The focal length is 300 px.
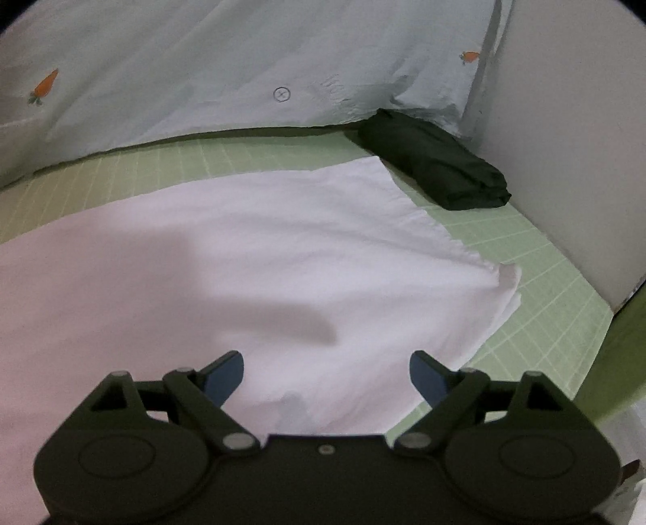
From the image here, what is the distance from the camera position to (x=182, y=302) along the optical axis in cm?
25.4

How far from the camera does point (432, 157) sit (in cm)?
46.5

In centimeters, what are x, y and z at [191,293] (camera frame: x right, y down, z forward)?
(-13.0, 1.4, 26.1)

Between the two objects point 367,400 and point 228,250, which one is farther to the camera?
point 228,250

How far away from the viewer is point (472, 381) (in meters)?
0.080

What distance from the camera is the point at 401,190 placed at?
47.0 cm

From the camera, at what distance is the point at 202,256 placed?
0.288m

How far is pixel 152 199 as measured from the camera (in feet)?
1.061

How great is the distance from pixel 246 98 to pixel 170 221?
0.953 ft

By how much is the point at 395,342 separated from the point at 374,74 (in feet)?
1.677

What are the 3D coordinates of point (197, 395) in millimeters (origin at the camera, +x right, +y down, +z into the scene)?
(-36, 32, 72)

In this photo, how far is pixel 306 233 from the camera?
33.3 cm

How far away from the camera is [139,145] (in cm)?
43.9

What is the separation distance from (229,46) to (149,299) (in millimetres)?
420

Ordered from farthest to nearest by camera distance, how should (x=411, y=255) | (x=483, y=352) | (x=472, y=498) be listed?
(x=411, y=255) → (x=483, y=352) → (x=472, y=498)

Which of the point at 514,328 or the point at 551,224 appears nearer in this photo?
the point at 514,328

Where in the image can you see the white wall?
[566,121]

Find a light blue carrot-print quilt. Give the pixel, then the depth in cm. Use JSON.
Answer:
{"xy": [242, 60], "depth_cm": 39.0}

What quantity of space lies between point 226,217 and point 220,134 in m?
0.293

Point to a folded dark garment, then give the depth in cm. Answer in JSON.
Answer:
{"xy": [436, 161], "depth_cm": 46.4}
